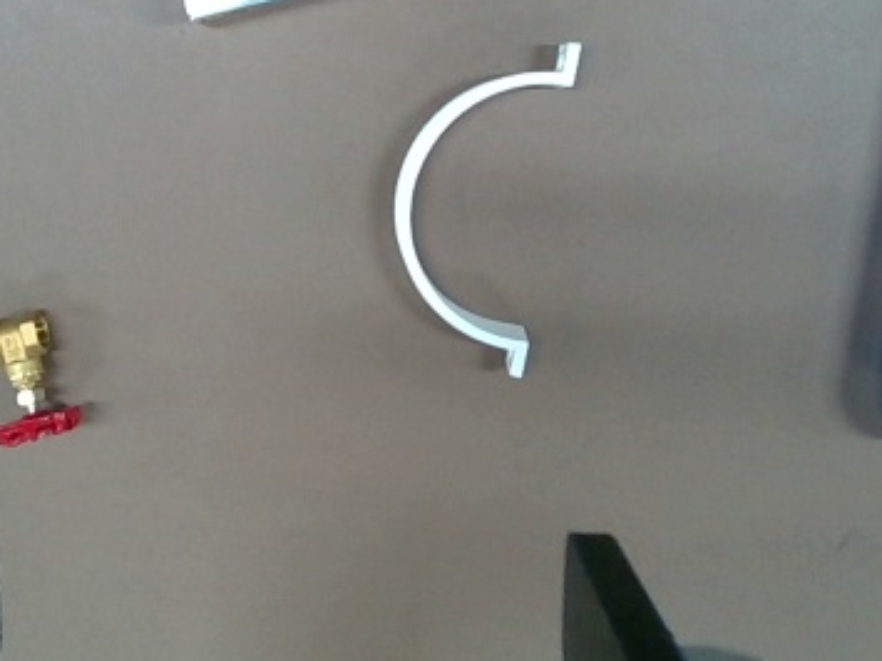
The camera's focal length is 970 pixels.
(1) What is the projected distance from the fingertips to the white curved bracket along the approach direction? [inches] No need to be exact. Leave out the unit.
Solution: 16
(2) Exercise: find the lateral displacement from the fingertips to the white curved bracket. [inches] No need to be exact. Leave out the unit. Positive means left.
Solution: -4
